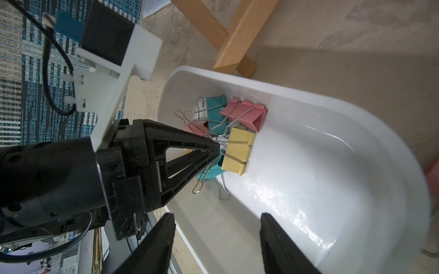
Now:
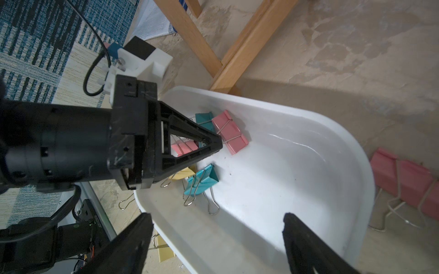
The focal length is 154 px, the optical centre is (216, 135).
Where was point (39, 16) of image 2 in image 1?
[61, 2]
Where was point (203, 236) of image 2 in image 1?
[212, 223]
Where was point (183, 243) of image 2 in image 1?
[191, 229]
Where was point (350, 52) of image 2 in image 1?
out of view
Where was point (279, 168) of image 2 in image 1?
[297, 160]
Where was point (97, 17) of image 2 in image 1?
out of view
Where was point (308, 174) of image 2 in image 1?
[334, 170]
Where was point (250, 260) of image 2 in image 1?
[259, 252]
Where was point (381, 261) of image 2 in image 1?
out of view
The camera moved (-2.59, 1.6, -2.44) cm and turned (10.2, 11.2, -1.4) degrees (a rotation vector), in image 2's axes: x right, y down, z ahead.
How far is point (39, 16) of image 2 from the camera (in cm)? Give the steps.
Same point in image 1: (61, 2)
Lens distortion: small, but non-square pixels can throw off triangulation
Depth by eye ≈ 41.7 cm
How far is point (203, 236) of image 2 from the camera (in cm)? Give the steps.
Same point in image 1: (212, 223)
Lens distortion: small, but non-square pixels can throw off triangulation
Depth by eye ≈ 18.8 cm
